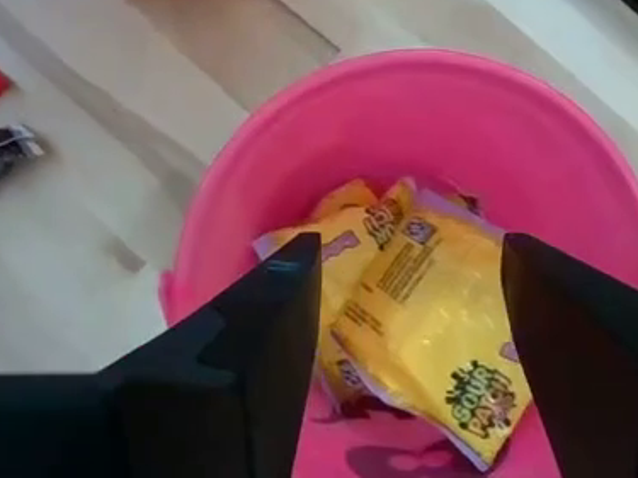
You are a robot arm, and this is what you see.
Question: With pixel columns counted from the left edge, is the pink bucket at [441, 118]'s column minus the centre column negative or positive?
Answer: positive

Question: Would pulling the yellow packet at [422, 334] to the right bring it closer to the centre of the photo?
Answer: no

